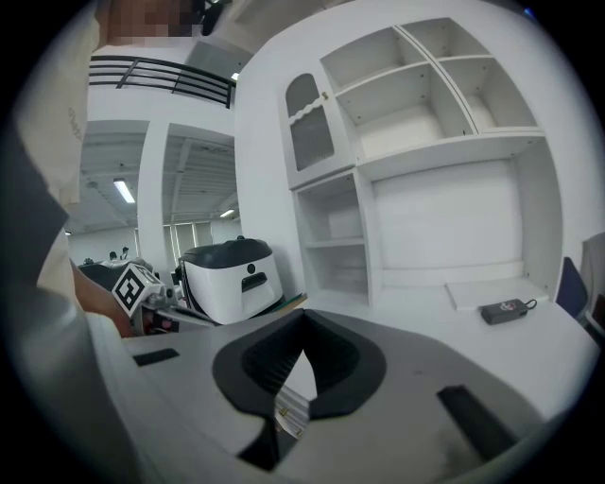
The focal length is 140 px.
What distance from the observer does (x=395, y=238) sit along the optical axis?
1.929 ft

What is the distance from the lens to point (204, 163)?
2138mm

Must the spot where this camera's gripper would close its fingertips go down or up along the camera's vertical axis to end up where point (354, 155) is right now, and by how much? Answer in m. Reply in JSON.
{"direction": "up", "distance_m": 0.335}

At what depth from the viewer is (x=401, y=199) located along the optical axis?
0.55m

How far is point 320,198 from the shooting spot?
0.76m

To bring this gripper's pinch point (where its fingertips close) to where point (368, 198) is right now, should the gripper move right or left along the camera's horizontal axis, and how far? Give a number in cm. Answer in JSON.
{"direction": "right", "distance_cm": 25.1}

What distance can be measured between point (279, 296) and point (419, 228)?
2.821 ft

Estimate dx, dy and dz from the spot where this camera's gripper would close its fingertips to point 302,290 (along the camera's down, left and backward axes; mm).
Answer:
(339, -3, -892)

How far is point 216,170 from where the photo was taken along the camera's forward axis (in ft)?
8.28

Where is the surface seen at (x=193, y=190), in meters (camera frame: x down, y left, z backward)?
(-1.204, 2.853, -3.045)

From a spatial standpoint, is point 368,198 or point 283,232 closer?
point 368,198

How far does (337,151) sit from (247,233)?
1240 mm

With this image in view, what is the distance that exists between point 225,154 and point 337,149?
247.9 cm

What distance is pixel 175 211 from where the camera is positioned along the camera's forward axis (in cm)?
384.5

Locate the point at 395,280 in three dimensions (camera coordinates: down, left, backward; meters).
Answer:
(0.205, -0.434, -0.587)

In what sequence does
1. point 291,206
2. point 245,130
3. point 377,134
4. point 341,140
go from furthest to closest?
1. point 245,130
2. point 291,206
3. point 377,134
4. point 341,140

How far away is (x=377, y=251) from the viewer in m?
0.54

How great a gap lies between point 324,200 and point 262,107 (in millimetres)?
1211

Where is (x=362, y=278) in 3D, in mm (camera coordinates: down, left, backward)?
(217, -309, -698)

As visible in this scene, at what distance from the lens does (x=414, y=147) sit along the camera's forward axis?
31.0cm

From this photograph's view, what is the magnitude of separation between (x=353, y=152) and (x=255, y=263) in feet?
2.31

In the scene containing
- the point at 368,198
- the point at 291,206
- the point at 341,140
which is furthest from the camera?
the point at 291,206

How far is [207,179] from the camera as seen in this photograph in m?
2.74

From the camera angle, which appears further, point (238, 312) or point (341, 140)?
point (238, 312)

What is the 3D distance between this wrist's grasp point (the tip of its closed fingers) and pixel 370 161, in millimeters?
471

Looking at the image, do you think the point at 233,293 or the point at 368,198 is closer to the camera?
the point at 368,198

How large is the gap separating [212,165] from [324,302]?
3.02 meters
